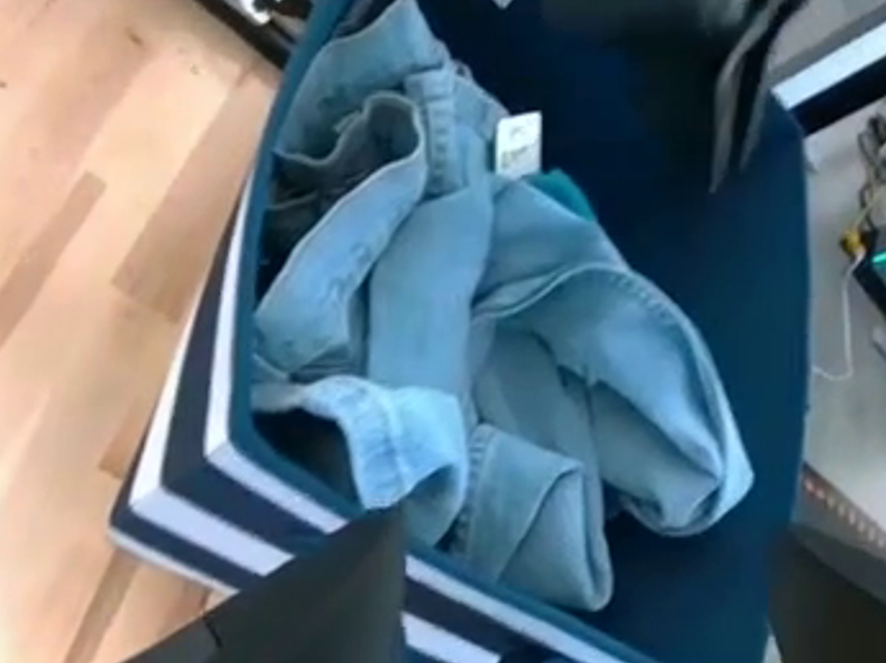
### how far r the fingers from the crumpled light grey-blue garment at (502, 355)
about 33.6 cm

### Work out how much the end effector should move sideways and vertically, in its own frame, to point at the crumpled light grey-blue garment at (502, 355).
left by 0.9 cm, down by 6.1 cm

